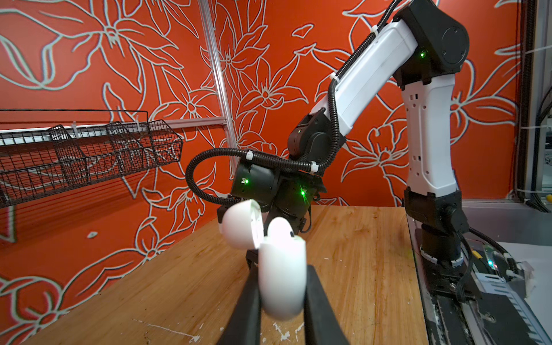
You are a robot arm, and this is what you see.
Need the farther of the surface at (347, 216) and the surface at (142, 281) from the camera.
the surface at (347, 216)
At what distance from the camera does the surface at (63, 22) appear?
about 489 millimeters
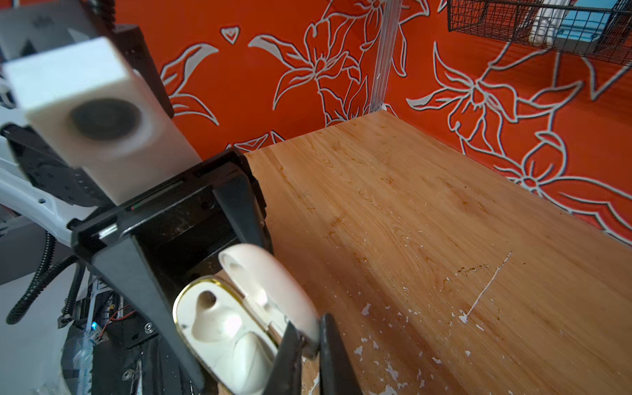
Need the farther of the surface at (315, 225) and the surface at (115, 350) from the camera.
the surface at (315, 225)
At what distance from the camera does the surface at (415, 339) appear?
about 332 millimeters
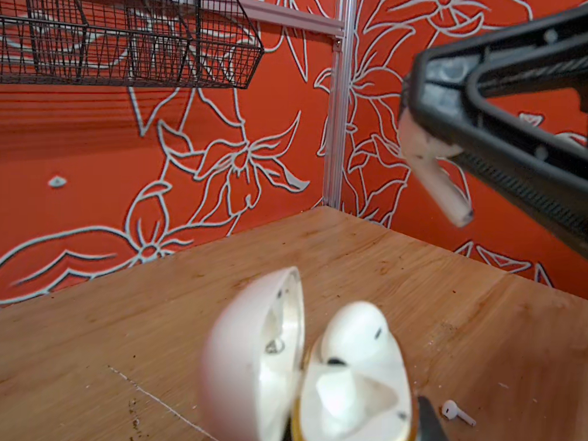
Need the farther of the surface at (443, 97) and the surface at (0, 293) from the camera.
the surface at (0, 293)
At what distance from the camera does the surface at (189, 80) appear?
about 603 millimeters
